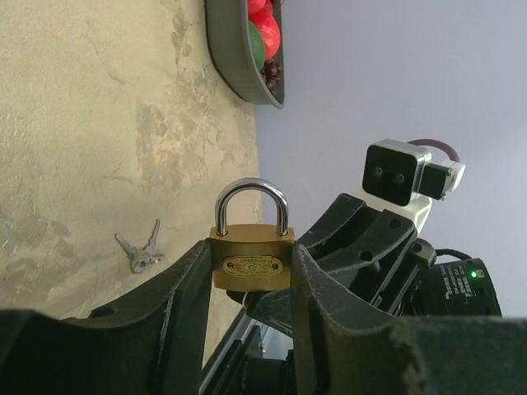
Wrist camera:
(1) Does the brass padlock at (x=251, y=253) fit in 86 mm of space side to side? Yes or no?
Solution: yes
